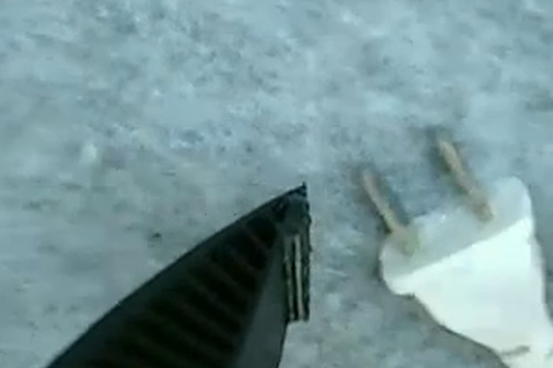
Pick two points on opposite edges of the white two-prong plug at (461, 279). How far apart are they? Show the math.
True size ≈ 2.1 cm
Edges: (411, 295), (541, 255)
Size in pixels = √((541 - 411)² + (295 - 255)²) = 136 px
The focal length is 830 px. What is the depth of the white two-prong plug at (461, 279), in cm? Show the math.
Distance from the camera = focal length · true size / size in pixels = 830 · 2.1 / 136 = 12.8 cm
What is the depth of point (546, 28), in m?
0.113
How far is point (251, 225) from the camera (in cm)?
12.2
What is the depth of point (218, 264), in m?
0.113
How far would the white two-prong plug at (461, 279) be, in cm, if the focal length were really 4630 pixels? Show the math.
Distance from the camera = focal length · true size / size in pixels = 4630 · 2.1 / 136 = 71.5 cm
